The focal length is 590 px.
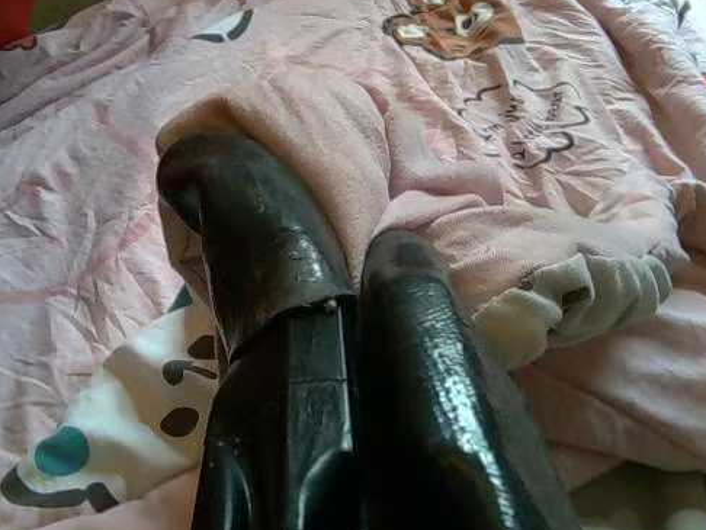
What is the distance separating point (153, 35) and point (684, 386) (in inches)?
23.71

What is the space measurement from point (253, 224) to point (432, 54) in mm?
654

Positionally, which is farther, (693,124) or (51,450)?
(693,124)

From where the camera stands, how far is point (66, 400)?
0.339 meters

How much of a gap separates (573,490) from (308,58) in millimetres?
492

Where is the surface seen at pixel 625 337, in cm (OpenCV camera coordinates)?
(15.3, 4.1, 33.8)

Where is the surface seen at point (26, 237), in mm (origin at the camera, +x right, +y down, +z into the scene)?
(-245, -20, 416)

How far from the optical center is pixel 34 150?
1.438 ft

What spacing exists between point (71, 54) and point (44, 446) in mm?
458

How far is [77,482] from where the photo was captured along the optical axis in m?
0.293

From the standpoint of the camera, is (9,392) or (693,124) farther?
(693,124)

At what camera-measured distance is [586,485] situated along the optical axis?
338 millimetres

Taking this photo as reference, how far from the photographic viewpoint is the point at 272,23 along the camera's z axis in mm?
659

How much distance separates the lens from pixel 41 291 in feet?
1.317

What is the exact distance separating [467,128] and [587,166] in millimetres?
116

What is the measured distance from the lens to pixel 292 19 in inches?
26.73

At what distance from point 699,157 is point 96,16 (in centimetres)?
64.3

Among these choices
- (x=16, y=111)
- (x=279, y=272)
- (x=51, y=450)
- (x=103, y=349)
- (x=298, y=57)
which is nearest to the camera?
(x=279, y=272)

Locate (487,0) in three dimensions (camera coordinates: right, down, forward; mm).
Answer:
(174, -345, 747)

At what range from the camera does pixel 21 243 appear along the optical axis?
413 mm

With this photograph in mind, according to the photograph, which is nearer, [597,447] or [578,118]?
[597,447]

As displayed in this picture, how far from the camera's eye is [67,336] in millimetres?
377

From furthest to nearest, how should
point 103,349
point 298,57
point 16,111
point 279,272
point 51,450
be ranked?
point 298,57 > point 16,111 > point 103,349 > point 51,450 > point 279,272
